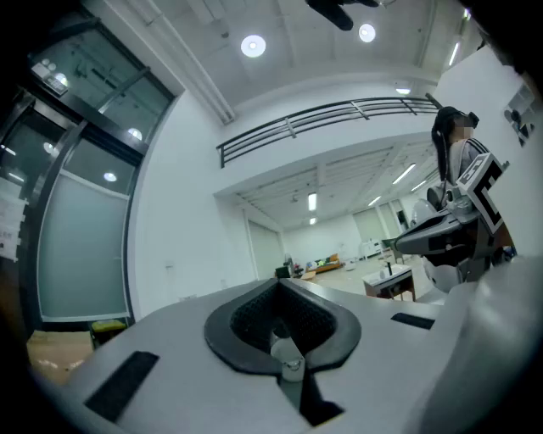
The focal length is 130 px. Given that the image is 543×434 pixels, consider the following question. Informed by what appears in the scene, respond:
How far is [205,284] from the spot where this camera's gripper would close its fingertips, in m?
1.772

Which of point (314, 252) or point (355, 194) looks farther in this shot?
point (314, 252)

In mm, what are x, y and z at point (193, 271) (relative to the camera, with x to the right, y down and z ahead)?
(-967, 658, 1316)

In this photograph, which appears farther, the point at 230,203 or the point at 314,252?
the point at 314,252

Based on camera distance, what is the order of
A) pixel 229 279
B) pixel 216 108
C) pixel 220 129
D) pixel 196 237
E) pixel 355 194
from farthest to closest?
pixel 355 194
pixel 220 129
pixel 216 108
pixel 229 279
pixel 196 237

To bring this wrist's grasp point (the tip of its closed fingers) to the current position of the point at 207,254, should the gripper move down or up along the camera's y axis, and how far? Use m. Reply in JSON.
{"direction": "down", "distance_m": 0.475}

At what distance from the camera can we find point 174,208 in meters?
1.301

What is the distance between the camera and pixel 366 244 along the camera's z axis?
216.00 inches

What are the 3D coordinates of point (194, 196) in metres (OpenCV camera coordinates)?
(-1.175, -0.303, 1.690)

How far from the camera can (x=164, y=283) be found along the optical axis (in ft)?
3.023

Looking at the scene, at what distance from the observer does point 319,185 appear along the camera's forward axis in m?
2.892

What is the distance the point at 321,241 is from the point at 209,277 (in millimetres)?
5734

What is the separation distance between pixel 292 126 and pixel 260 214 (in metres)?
2.696

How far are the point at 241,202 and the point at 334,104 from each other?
9.910 feet

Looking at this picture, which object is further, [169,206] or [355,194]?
[355,194]

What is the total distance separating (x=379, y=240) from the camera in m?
5.370

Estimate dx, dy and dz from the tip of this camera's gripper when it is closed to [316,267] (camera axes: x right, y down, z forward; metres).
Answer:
(2.059, 2.445, 5.789)

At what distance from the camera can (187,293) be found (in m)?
1.123

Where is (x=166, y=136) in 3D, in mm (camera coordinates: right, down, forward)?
(-1503, -1116, 1294)

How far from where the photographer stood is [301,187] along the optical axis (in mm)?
3183

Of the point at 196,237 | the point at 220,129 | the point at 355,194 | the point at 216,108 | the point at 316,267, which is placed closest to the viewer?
the point at 196,237

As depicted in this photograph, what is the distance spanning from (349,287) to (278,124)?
4379 millimetres

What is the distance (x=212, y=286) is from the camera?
1.493m

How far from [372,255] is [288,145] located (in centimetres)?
650.6

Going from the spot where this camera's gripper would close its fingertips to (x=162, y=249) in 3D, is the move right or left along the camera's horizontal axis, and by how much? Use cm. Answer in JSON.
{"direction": "left", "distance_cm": 114.1}

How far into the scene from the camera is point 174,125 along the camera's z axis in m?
1.446

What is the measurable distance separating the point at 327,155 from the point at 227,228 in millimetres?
2123
